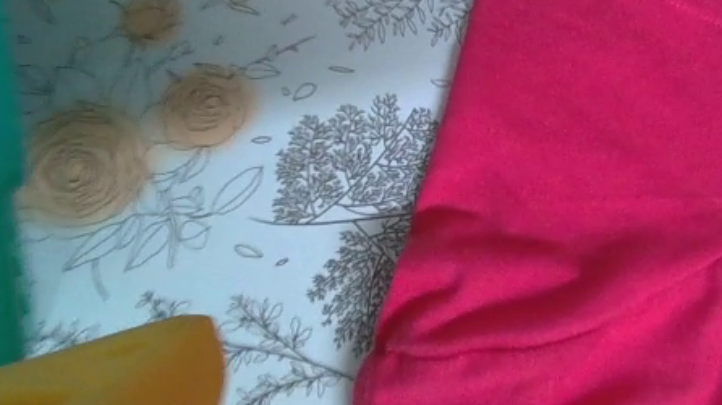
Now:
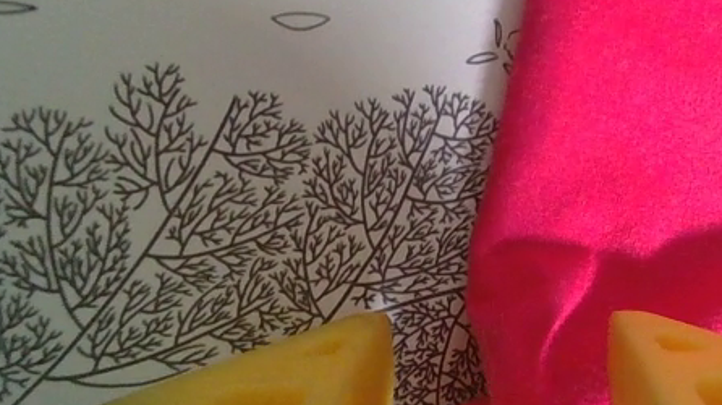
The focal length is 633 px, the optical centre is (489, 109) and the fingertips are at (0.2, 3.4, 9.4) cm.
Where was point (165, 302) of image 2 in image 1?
[380, 183]
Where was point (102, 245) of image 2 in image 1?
[361, 156]
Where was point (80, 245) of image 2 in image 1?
[354, 155]
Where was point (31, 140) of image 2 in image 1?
[344, 115]
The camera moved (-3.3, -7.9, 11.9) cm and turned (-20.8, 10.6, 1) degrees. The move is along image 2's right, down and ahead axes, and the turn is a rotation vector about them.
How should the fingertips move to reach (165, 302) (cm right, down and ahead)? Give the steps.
Same point in image 1: (380, 183)
Lens distortion: small
With the camera's turn undone = (380, 183) rotated by (20.8, -10.6, -1) degrees = (248, -50)
Parallax in y = -50 - 302 = -352 px
Pixels from centre = -50 - 109 = -159 px
Depth = (focal length * move down - pixels from centre * move ahead) / parallax = (633 * (-7.9) - (-159) * 11.9) / (-352) = (-5000.7 - (-1892.1)) / (-352) = -3108.6 / (-352) = 8.8 cm
Right of the camera = (x - centre x) * depth / focal length = (165 - 489) * 8.8 / 633 = -4.5 cm
Down from the camera = (y - centre y) * depth / focal length = (302 - 109) * 8.8 / 633 = 2.7 cm
Offset = (right, down, depth) - fingertips = (-4.5, 2.7, 8.8) - (0.2, 3.4, 9.4) = (-4.7, -0.7, -0.6) cm
Between the fingers? maybe
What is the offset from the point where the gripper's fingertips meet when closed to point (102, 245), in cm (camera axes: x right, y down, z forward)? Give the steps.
Same point in image 1: (361, 156)
Lens distortion: small
With the camera's turn undone = (361, 156) rotated by (20.8, -10.6, -1) degrees = (222, -80)
Parallax in y = -80 - 245 = -325 px
Pixels from centre = -80 - 109 = -189 px
Depth = (focal length * move down - pixels from centre * move ahead) / parallax = (633 * (-7.9) - (-189) * 11.9) / (-325) = (-5000.7 - (-2249.1)) / (-325) = -2751.6 / (-325) = 8.5 cm
Right of the camera = (x - centre x) * depth / focal length = (102 - 489) * 8.5 / 633 = -5.2 cm
Down from the camera = (y - centre y) * depth / focal length = (245 - 109) * 8.5 / 633 = 1.8 cm
Offset = (right, down, depth) - fingertips = (-5.2, 1.8, 8.5) - (0.2, 3.4, 9.4) = (-5.4, -1.6, -0.9) cm
Between the fingers? no
